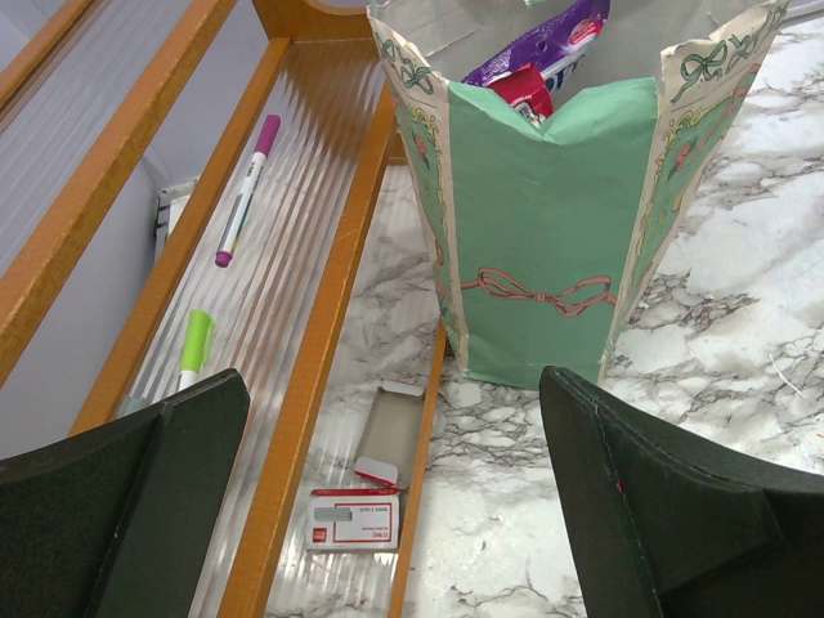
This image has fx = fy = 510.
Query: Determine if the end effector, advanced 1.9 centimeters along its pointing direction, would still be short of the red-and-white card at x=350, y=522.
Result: Yes.
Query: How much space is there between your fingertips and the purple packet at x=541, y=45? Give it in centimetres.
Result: 25.3 centimeters.
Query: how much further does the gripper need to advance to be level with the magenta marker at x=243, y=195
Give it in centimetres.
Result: 21.3 centimeters.
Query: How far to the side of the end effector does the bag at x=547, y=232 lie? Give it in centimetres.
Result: 7.9 centimeters right.
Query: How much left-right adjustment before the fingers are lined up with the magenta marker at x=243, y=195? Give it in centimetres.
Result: 11.3 centimeters left.
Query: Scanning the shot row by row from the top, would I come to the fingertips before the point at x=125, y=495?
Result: Yes.
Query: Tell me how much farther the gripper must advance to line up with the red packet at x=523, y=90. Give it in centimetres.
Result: 19.0 centimeters.
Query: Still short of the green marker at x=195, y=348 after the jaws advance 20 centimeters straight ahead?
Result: No.
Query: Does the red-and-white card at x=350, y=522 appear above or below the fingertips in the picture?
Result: Below.
